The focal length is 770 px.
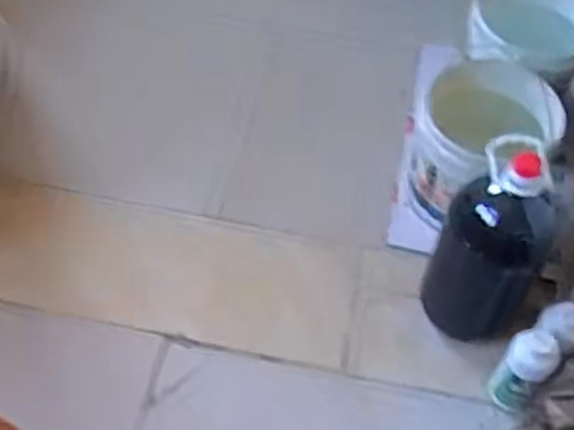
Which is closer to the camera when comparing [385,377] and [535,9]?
[385,377]

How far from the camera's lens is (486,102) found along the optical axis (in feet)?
4.944

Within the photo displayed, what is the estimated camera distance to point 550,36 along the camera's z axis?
160.2 centimetres

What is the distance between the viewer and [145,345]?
1419mm

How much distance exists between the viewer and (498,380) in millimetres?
1314

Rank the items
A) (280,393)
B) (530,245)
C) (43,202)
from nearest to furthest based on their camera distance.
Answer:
1. (530,245)
2. (280,393)
3. (43,202)

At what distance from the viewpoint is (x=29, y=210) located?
1.570 meters

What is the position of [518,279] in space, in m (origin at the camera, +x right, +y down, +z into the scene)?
(0.378, 0.105, 1.267)

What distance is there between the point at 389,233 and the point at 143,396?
1.970 ft

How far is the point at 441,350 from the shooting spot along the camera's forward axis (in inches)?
54.87

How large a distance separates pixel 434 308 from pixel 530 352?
196mm

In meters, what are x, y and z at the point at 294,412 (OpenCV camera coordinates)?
(0.013, 0.339, 1.329)

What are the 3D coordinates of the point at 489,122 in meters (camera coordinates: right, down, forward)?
(0.398, -0.182, 1.529)

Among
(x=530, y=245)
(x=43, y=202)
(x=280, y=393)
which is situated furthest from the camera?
(x=43, y=202)

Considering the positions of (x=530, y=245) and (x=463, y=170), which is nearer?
(x=530, y=245)

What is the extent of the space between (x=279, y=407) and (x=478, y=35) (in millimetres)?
812

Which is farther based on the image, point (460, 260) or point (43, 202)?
point (43, 202)

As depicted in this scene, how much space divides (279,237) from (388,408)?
1.443 feet

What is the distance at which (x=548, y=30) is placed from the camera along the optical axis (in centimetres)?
160.3

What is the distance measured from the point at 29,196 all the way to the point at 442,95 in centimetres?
86.9

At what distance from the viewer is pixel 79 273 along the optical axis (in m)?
1.503

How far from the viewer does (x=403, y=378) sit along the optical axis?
136.1cm

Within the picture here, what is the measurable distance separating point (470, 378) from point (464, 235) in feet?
0.863
